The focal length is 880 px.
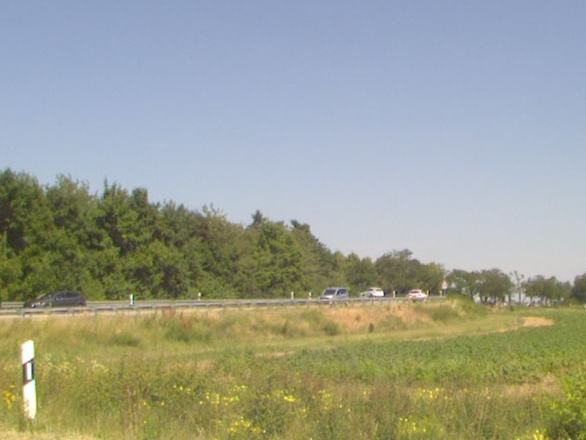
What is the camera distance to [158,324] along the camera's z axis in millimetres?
49922

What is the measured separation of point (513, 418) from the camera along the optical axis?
33.7 feet

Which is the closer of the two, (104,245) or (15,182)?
(15,182)

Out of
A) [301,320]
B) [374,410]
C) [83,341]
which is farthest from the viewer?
[301,320]

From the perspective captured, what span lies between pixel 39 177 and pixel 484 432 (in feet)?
208

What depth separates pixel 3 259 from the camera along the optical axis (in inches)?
2435

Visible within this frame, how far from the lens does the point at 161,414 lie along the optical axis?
11.9 m

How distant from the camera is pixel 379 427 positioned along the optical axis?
1001 centimetres

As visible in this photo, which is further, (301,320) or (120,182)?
(120,182)

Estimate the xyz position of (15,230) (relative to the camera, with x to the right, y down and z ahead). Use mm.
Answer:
(-21733, 838, 69972)

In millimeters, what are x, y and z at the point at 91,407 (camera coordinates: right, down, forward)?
(-3087, 2760, 13403)

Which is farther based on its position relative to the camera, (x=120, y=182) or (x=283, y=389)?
(x=120, y=182)

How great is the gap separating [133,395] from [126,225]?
6214 cm

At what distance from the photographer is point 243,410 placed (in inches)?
478

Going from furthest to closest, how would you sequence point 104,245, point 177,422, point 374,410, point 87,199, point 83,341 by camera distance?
point 87,199 > point 104,245 > point 83,341 > point 177,422 > point 374,410

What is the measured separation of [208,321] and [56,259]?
1732cm

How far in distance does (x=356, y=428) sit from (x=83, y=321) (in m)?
35.1

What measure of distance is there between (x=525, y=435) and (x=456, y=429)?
788 mm

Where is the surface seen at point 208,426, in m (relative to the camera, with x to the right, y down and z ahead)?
(-1.08, 2.56, 11.23)

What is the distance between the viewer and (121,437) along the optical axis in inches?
458

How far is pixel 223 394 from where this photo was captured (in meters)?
12.8

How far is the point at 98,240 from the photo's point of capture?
71728mm

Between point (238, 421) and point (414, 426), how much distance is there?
233 cm
